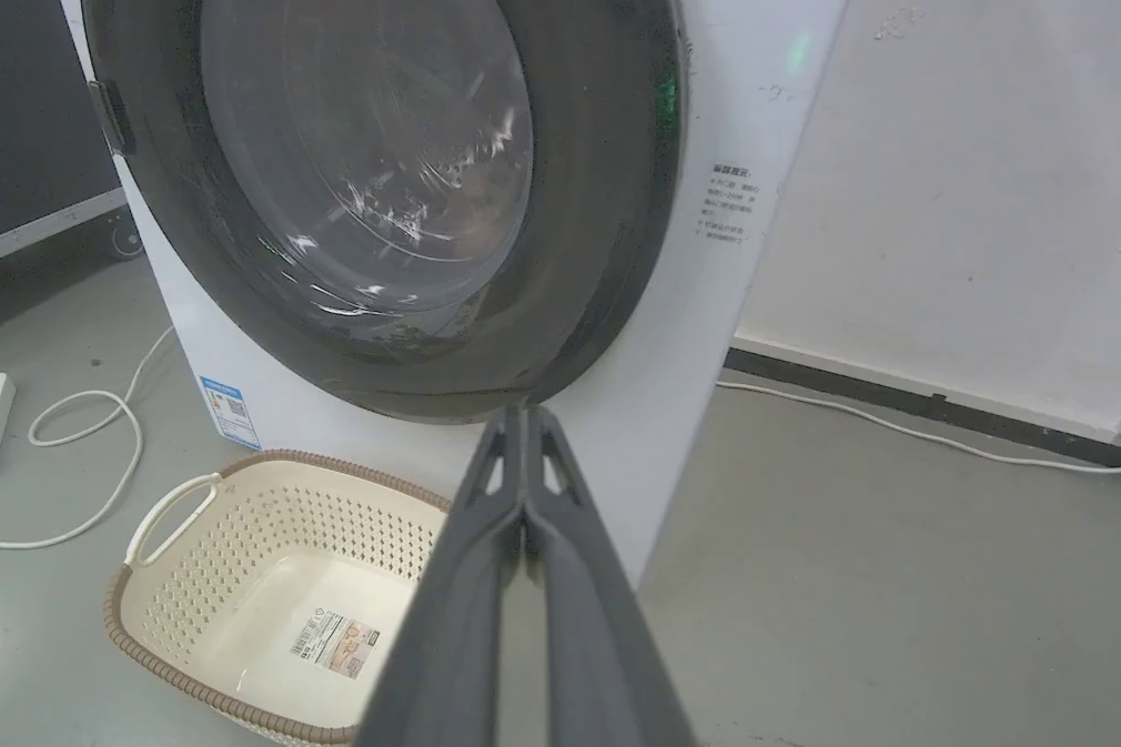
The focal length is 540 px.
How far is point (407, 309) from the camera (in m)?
0.497
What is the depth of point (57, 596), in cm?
60.6
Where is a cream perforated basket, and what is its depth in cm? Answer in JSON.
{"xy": [253, 611], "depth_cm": 59.8}
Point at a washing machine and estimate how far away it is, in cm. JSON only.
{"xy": [451, 181], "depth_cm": 43.7}
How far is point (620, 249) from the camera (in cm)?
32.5
